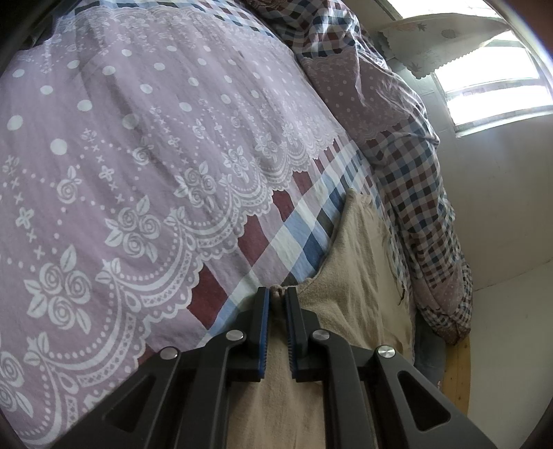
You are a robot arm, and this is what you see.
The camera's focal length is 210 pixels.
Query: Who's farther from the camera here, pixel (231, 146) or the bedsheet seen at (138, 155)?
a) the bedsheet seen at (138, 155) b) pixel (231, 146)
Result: b) pixel (231, 146)
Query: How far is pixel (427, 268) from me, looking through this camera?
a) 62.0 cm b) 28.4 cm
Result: a) 62.0 cm
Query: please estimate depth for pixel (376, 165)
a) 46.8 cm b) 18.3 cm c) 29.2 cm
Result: a) 46.8 cm
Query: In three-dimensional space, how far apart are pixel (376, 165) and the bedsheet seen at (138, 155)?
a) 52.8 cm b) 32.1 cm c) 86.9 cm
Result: a) 52.8 cm
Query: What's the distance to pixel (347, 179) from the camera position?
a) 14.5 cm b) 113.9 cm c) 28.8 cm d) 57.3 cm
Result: c) 28.8 cm
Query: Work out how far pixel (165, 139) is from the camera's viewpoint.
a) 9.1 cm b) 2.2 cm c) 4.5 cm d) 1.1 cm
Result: a) 9.1 cm
